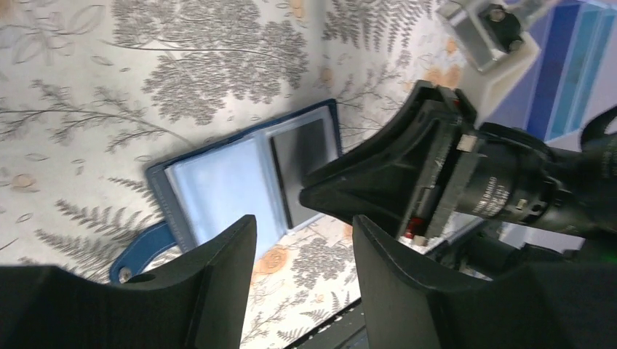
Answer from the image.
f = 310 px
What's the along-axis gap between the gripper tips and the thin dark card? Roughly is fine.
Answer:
10 centimetres
